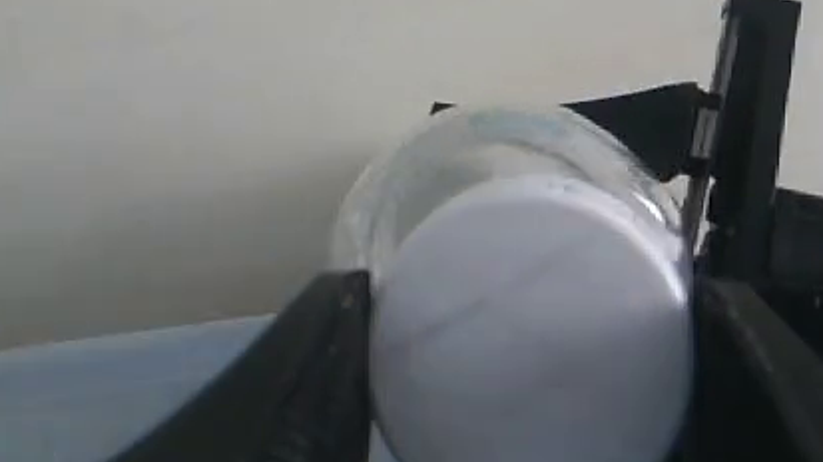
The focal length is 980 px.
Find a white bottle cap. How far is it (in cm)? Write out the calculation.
Pixel: (535, 321)
Opposite edges: (371, 351), (690, 351)
Span in the image = 690 - 371 = 319 px
Physical span ≈ 3.5 cm
Depth = focal length * physical span / span in the image = 980 * 3.5 / 319 = 10.8 cm
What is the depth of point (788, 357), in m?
0.10
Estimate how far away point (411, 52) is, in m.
0.34
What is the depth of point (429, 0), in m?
0.34
